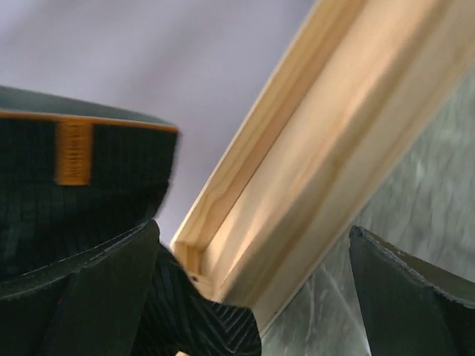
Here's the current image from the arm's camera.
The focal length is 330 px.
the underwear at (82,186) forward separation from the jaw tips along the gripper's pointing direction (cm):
1.5
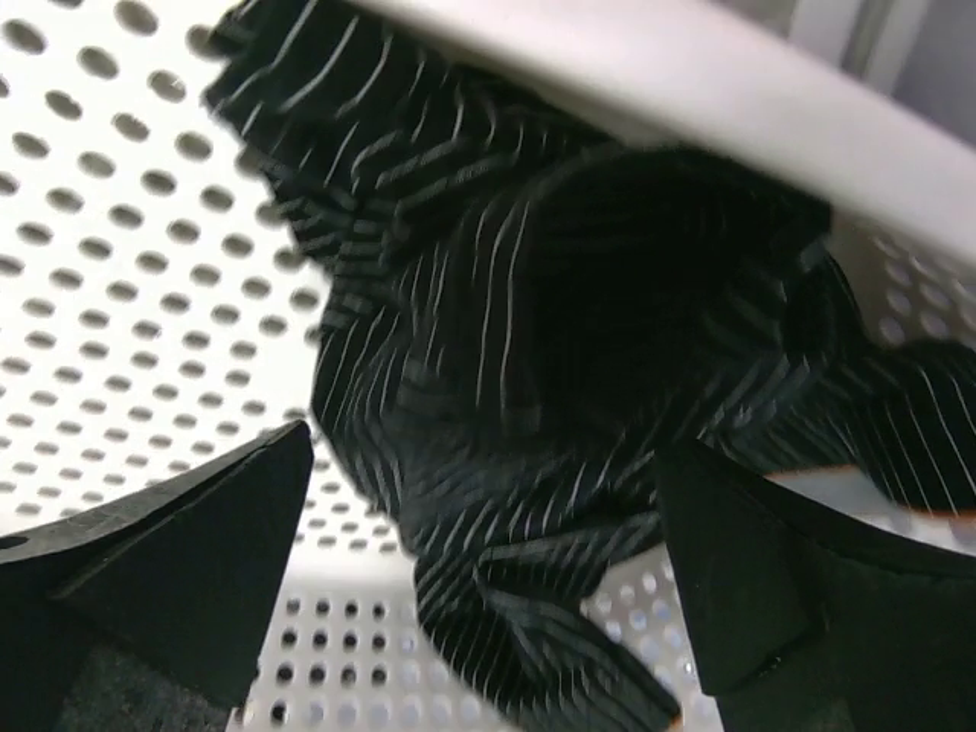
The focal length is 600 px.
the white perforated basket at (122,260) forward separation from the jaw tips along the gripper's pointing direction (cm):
2.5
